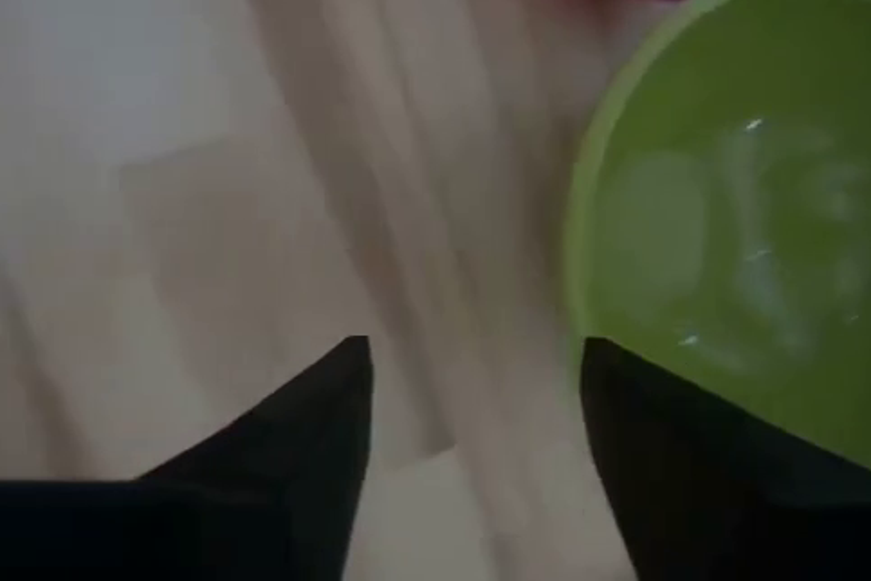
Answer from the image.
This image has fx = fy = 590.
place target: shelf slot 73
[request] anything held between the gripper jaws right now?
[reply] No, nothing between them
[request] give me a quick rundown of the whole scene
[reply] Dim wrist view of a light wood-grain surface, with two dark gripper fingers open at the bottom. A shiny green bowl is partly in frame on the right. A bit of something red or pink shows at the top edge, too cut off and blurry to identify.
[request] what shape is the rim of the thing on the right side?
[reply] The rim is curved, like part of a circle.
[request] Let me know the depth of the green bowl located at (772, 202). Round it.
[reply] 27 cm
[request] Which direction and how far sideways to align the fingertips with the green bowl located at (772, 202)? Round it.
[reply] right 16 cm
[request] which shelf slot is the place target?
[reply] The place target is shelf slot 73.
